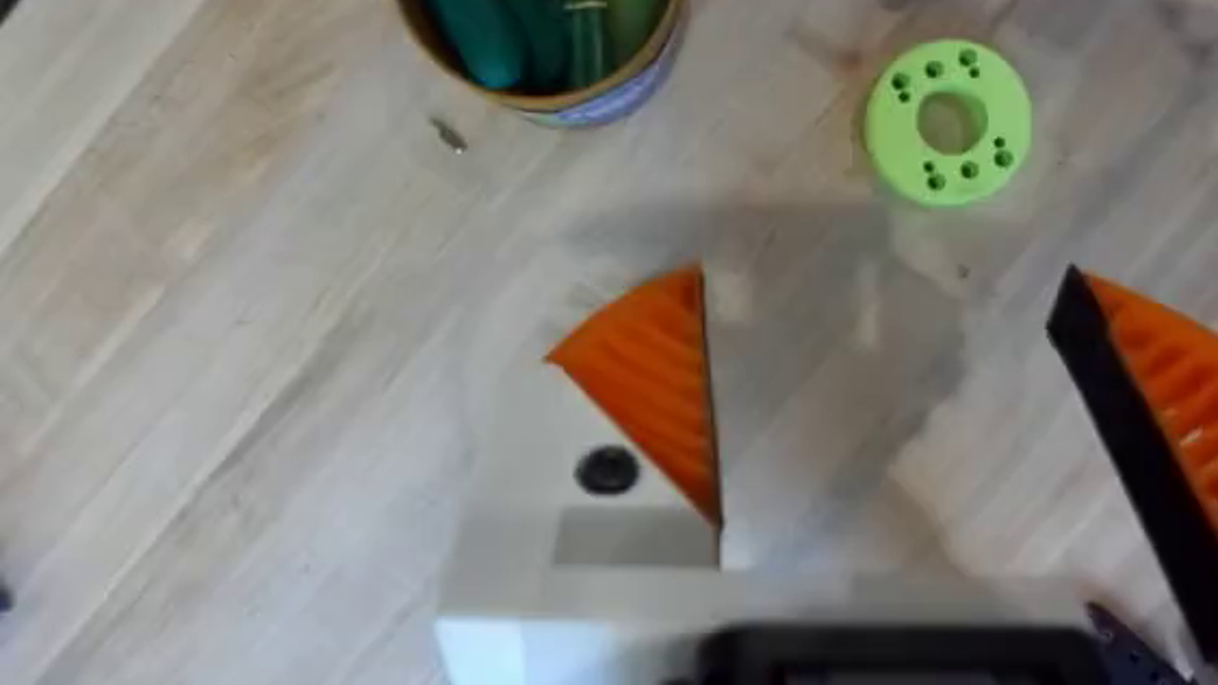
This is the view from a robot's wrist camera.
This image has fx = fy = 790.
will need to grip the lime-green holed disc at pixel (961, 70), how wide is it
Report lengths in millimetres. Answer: 87mm wide.
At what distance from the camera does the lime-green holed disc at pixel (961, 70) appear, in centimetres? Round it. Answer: I'd say 42cm.
